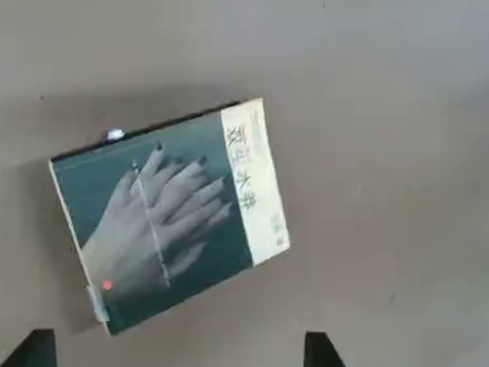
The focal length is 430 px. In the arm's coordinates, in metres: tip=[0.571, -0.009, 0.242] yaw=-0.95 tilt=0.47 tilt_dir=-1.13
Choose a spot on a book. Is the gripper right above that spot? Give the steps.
Book: pixel (173, 205)
Going straight down, the gripper lands at: (83, 215)
Offset right in the picture ~ 0.082 m
Offset up in the picture ~ -0.004 m
Picture right, in the arm's axes = (cos(yaw), sin(yaw)) = (cos(-0.95), sin(-0.95)) = (0.582, -0.813)
Picture up, in the arm's axes = (-sin(yaw), cos(yaw)) = (0.813, 0.582)
Move = offset right * picture right + offset up * picture up = 0.082 * (0.582, -0.813) + (-0.004) * (0.813, 0.582) = (0.044, -0.069) m
New position = tip + move = (0.571, -0.009) + (0.044, -0.069) = (0.615, -0.078) m
Distance to move = sqrt(0.044**2 + (-0.069)**2) = 0.082 m
Lined up (within 0.02 m)? 0.082 >= 0.02, so no
